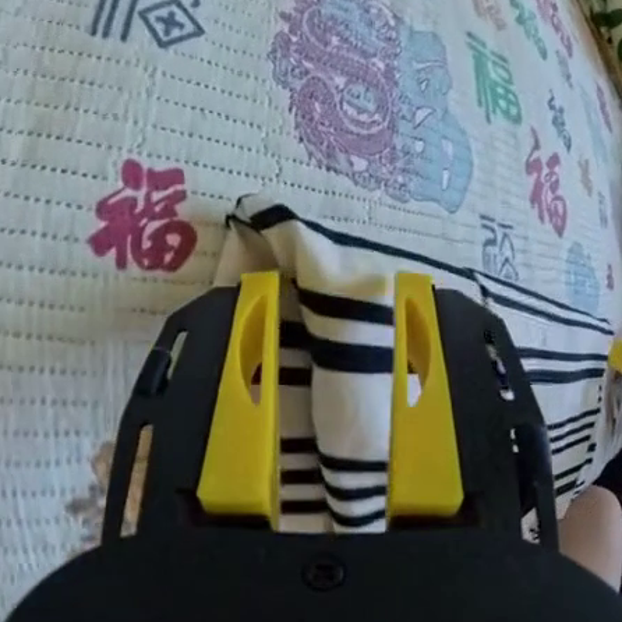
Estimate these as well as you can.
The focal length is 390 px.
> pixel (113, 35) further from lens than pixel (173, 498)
yep
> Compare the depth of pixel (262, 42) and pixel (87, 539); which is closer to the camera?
pixel (87, 539)
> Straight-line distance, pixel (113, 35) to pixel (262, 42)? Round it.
8 cm
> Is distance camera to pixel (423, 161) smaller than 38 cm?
yep
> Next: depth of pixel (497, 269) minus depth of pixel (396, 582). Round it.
25 cm
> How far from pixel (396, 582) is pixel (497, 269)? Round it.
30 cm
